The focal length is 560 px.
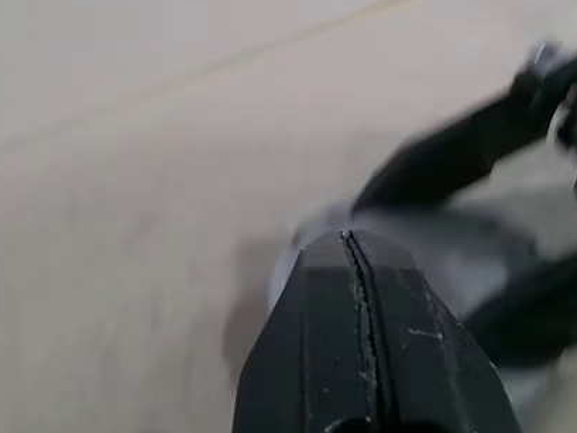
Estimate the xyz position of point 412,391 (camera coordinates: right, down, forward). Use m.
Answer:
(0.013, 0.019, 0.059)

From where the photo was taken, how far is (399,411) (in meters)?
0.058

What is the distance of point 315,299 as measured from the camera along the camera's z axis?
71 mm

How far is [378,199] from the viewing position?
20.1 centimetres

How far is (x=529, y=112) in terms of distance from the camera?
6.75 inches

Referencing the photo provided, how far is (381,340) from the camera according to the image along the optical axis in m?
0.065

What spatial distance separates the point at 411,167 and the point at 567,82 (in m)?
0.057

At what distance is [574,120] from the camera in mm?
156

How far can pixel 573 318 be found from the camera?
13.5 cm

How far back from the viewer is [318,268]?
0.077 m

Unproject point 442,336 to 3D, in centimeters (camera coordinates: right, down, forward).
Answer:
(1.8, 1.4, 6.7)

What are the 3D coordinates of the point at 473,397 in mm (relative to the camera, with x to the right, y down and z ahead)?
(20, 20, 60)

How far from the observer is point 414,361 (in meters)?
0.062
